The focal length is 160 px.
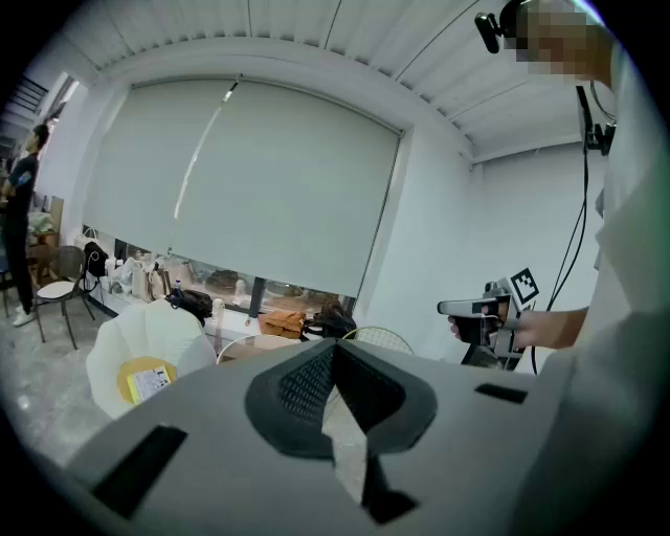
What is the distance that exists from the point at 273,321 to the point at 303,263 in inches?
20.93

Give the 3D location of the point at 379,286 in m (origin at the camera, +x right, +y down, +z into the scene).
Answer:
(0.357, 0.180, 1.231)

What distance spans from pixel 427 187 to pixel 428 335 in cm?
148.0

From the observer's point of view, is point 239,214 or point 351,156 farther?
point 351,156

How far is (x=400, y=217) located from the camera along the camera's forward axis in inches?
47.55

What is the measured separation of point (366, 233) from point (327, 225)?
0.366 m

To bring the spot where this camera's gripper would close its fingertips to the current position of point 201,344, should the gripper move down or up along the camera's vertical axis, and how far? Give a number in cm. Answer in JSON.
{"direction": "down", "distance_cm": 41.7}

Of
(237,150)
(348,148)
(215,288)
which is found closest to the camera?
(237,150)

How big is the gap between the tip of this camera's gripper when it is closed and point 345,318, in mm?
1241

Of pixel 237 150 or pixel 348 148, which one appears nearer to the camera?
pixel 237 150

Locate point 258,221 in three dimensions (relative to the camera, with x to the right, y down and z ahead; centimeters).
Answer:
(-60.2, -33.4, 113.4)

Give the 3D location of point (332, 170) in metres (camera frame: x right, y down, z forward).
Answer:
(-0.023, -0.798, 1.218)

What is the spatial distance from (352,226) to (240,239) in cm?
92.5

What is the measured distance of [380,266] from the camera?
124.1 cm

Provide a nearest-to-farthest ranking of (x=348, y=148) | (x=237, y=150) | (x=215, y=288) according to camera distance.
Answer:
(x=237, y=150) < (x=348, y=148) < (x=215, y=288)

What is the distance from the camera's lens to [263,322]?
3.846 ft

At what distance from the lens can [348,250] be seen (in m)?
1.348

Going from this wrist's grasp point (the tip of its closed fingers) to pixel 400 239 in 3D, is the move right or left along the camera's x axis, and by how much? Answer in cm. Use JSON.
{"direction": "right", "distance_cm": 52.7}

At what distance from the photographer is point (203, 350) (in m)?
0.671

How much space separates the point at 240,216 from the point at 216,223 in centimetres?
21.1

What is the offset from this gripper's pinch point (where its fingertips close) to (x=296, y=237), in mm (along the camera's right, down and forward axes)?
(-315, -269, 1116)

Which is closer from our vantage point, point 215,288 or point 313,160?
point 313,160

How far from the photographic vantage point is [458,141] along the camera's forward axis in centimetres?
130.1

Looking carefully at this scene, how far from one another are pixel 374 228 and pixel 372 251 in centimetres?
21.1

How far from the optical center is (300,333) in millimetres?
1192

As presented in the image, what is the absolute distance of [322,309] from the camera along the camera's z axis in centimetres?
128.8

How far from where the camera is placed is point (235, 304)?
1288 millimetres
